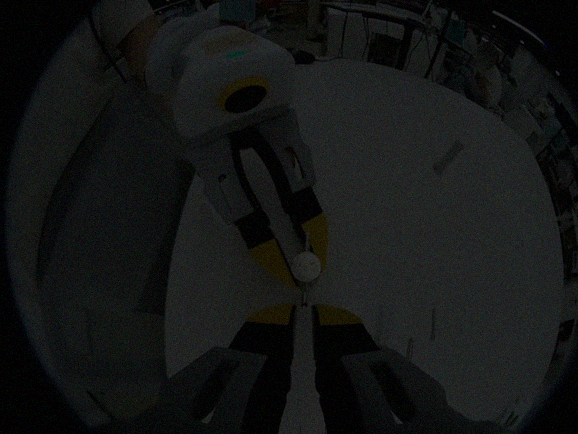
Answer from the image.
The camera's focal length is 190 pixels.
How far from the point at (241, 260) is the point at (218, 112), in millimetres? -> The distance is about 141 millimetres.
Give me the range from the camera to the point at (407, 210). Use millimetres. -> Looks like 199 millimetres.
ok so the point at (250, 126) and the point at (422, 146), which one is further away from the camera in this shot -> The point at (422, 146) is further.
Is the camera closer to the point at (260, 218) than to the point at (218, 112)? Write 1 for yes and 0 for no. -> 0
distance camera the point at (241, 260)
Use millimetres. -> About 183 millimetres from the camera.
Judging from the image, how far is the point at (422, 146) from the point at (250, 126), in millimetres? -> Around 261 millimetres.
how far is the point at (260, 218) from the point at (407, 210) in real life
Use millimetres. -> I'd say 170 millimetres.
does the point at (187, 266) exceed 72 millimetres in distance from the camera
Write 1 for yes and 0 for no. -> 1
